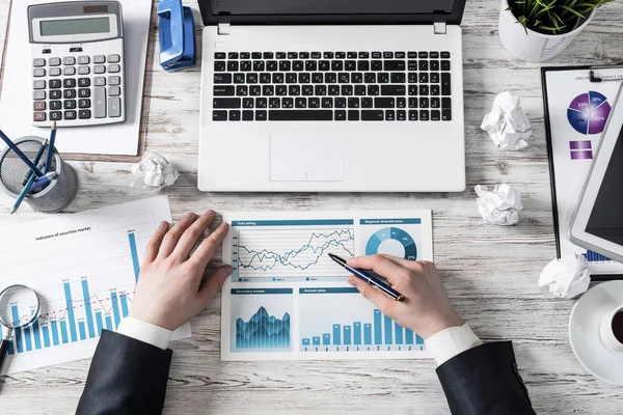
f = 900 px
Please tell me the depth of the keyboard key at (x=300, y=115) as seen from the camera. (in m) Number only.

1.301

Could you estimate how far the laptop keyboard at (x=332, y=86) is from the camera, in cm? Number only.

130.3

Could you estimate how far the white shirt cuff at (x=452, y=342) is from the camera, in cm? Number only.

122.9

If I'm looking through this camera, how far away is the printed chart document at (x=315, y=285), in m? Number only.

1.287

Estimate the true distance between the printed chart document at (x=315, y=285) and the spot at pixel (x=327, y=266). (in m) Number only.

0.033

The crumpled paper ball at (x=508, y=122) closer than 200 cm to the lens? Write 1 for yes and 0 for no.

1

